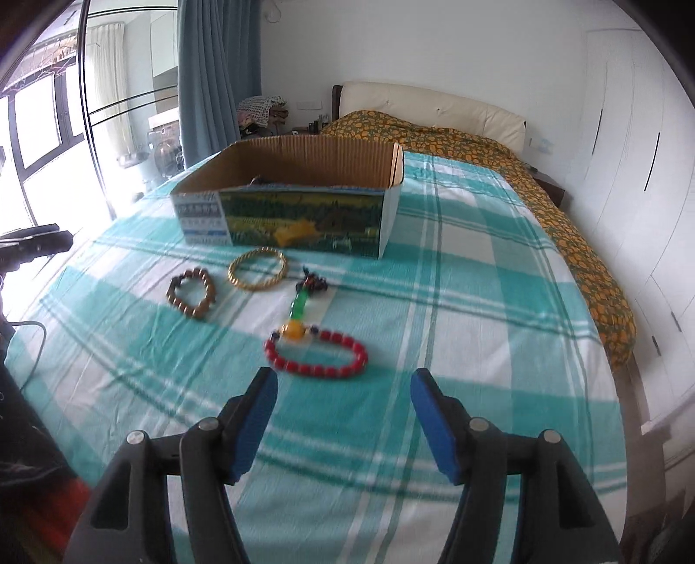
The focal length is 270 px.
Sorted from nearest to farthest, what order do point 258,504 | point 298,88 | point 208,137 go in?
point 258,504
point 208,137
point 298,88

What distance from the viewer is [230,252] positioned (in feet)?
1.025

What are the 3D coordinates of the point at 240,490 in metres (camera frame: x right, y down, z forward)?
(-0.067, 0.125, 0.134)

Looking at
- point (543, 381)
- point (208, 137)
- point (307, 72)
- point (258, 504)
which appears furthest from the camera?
point (307, 72)

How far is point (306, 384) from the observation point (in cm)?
19.4

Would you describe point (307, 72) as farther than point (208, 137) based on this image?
Yes

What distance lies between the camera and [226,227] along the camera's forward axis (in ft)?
0.986

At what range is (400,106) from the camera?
177.3 centimetres

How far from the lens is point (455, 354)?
21.2cm

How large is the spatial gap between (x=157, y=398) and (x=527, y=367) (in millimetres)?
328

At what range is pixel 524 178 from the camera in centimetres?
149.1

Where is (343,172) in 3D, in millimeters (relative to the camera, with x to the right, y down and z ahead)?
(1, -218, 418)

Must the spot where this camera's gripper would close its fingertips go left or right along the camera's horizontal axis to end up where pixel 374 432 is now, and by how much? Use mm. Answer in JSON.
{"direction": "right", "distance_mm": 21}

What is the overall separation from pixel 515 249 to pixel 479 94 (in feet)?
7.796

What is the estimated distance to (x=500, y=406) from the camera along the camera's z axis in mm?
175

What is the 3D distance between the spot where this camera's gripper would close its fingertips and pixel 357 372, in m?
0.072

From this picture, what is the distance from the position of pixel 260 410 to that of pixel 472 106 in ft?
8.345

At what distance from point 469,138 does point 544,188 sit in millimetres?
835

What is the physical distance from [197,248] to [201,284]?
82mm

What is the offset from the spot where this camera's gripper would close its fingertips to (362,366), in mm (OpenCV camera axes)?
(14, 14, 70)

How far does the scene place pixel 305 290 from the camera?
0.251 meters

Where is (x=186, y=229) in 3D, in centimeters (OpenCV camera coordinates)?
(-21.3, -9.8, 31.2)

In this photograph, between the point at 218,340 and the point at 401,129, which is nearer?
the point at 218,340

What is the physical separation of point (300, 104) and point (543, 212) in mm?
2320

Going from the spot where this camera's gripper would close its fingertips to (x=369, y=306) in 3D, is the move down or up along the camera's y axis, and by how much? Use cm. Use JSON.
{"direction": "up", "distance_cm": 3.1}

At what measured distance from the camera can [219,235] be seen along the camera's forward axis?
311 mm

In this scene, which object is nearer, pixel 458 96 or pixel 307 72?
pixel 458 96
